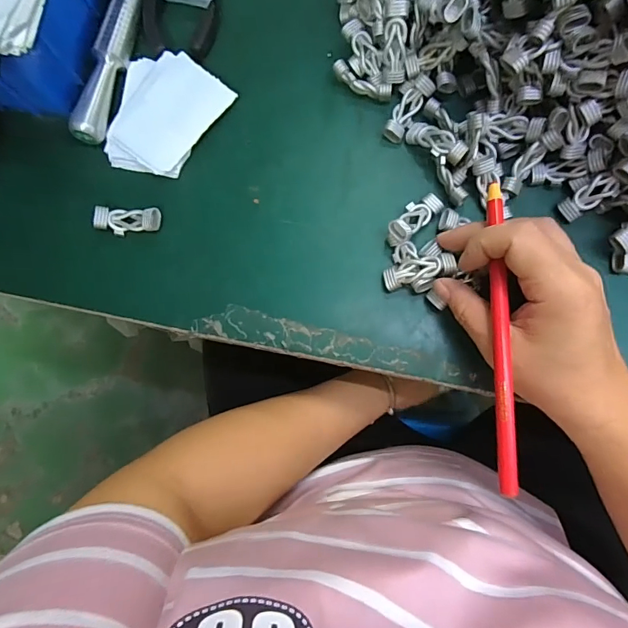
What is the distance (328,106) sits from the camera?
0.304 m

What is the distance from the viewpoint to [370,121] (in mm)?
302

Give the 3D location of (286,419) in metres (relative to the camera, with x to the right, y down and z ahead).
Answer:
(-0.020, 0.077, 0.307)

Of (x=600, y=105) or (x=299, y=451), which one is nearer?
(x=600, y=105)

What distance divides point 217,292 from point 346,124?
0.498ft

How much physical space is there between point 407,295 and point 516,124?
132 mm

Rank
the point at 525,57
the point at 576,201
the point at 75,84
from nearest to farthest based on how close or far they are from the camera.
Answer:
the point at 525,57
the point at 576,201
the point at 75,84

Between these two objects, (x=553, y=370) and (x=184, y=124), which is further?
(x=184, y=124)

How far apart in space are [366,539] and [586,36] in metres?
0.293

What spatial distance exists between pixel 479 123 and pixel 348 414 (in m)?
0.225

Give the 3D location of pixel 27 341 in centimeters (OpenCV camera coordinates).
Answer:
(-71.0, 6.9, 105.2)

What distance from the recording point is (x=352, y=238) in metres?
0.289

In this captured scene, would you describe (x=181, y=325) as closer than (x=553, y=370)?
No

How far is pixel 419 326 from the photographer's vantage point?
0.277 meters

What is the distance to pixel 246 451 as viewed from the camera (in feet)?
0.944

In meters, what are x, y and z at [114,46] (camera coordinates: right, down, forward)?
(-0.139, -0.187, 0.296)

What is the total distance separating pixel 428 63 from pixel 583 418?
0.239 m

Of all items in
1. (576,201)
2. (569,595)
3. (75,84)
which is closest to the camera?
(569,595)

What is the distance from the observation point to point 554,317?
8.09 inches

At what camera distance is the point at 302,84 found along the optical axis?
30.5 centimetres

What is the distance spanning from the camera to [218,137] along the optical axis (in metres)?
0.302

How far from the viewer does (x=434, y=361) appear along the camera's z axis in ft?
0.898

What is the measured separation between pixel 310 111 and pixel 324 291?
0.434 ft
